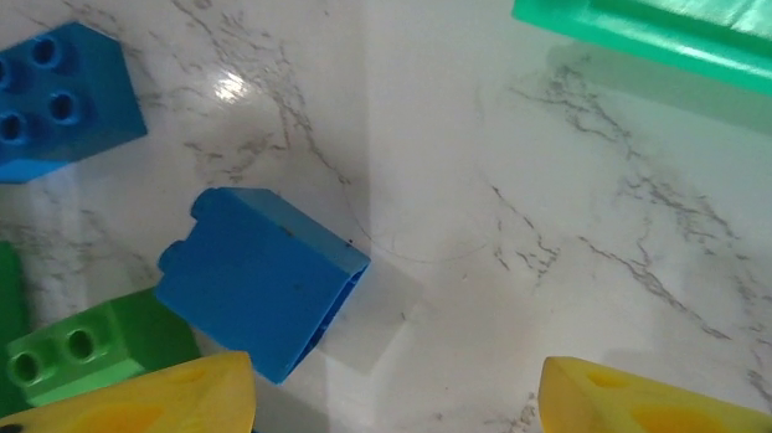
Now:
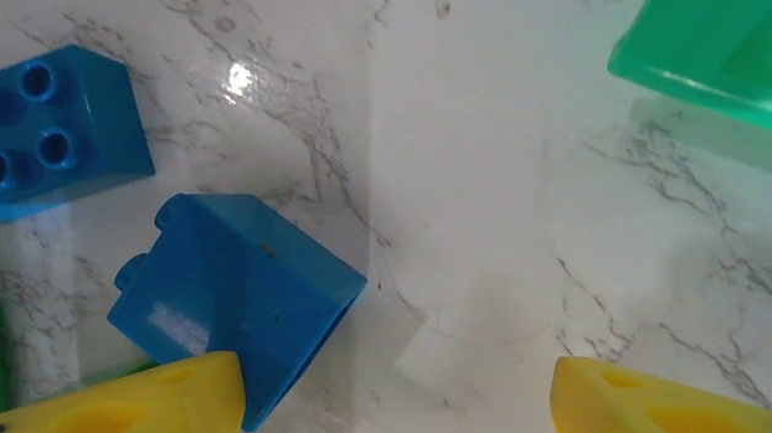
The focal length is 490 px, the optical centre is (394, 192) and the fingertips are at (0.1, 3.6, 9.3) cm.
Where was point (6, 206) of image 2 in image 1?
[21, 161]
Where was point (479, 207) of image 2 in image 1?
[424, 147]
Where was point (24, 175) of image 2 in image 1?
[35, 132]
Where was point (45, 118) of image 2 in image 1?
[53, 83]
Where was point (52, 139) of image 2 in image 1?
[60, 100]
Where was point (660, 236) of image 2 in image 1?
[577, 162]
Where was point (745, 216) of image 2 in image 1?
[647, 142]
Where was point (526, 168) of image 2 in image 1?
[462, 111]
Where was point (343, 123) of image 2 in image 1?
[306, 81]
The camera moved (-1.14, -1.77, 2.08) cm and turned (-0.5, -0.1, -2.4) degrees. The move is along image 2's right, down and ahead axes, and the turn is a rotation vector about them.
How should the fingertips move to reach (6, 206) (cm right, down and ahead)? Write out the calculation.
In image 1: (21, 161)
Lens distortion: small
Without the rotation = (21, 161) rotated by (0.5, 0.1, 2.4) degrees = (24, 141)
Parallax in y = 141 - 206 = -65 px
Pixels from centre = 141 - 192 = -51 px
Depth = (focal length · move down - pixels from centre · move ahead) / parallax = (490 · (-1.77) - (-51) · 2.08) / (-65) = (-867.3 - (-106.08)) / (-65) = -761.22 / (-65) = 11.7 cm
Right of the camera = (x - centre x) · depth / focal length = (6 - 394) · 11.7 / 490 = -9.3 cm
Down from the camera = (y - centre y) · depth / focal length = (206 - 192) · 11.7 / 490 = 0.3 cm
From the fingertips = (right, down, depth) - fingertips = (-9.3, 0.3, 11.7) - (0.1, 3.6, 9.3) = (-9.4, -3.3, 2.4) cm
If I closed now, would that point be between the fingertips? no
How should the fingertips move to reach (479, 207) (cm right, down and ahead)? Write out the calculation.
In image 1: (424, 147)
Lens distortion: small
Without the rotation = (424, 147) rotated by (0.5, 0.1, 2.4) degrees = (427, 144)
Parallax in y = 144 - 207 = -63 px
Pixels from centre = 144 - 192 = -48 px
Depth = (focal length · move down - pixels from centre · move ahead) / parallax = (490 · (-1.77) - (-48) · 2.08) / (-63) = (-867.3 - (-99.84)) / (-63) = -767.46 / (-63) = 12.2 cm
Right of the camera = (x - centre x) · depth / focal length = (479 - 394) · 12.2 / 490 = 2.1 cm
Down from the camera = (y - centre y) · depth / focal length = (207 - 192) · 12.2 / 490 = 0.4 cm
From the fingertips = (right, down, depth) - fingertips = (2.1, 0.4, 12.2) - (0.1, 3.6, 9.3) = (2.0, -3.2, 2.9) cm
If I closed now, would that point be between the fingertips? no
